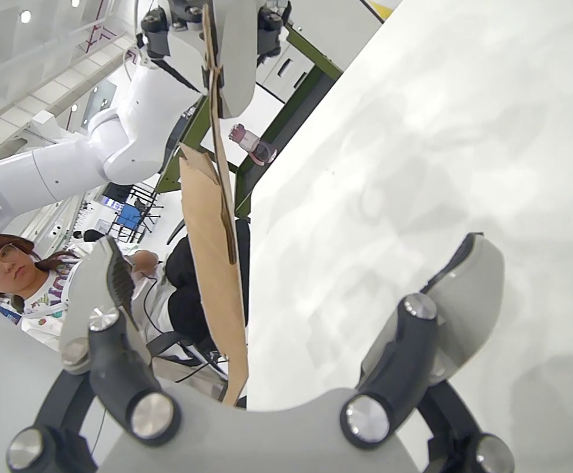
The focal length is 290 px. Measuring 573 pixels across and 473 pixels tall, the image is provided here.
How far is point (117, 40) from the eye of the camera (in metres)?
5.29

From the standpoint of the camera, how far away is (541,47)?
0.23 m

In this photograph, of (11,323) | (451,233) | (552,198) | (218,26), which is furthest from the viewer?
(11,323)

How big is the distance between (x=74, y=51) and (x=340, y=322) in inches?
278.96

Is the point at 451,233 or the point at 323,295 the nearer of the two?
the point at 451,233

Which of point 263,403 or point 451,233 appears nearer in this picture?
point 451,233

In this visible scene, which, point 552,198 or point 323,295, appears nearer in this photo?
point 552,198

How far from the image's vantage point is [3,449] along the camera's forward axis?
303 millimetres

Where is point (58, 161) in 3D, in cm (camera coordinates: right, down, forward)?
(-37.1, -12.1, 43.1)

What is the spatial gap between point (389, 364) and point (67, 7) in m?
6.96

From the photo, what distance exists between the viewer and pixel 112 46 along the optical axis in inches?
204.98

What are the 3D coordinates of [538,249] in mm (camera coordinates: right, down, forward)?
(172, 9, 190)

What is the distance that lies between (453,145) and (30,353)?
0.59 metres

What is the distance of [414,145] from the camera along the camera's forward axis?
0.32 m

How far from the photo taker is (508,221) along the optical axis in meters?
0.21

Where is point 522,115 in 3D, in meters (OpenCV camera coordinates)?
(0.198, -0.100, 0.224)

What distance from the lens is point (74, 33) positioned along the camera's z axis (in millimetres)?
4671

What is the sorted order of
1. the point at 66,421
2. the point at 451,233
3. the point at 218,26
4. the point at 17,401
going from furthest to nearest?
1. the point at 17,401
2. the point at 451,233
3. the point at 218,26
4. the point at 66,421

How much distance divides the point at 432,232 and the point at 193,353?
853 millimetres

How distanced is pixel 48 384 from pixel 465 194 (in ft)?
1.82

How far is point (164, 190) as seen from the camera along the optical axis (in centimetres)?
100.2

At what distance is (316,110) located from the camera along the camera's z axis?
55.5 cm

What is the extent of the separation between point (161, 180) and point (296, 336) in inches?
32.18
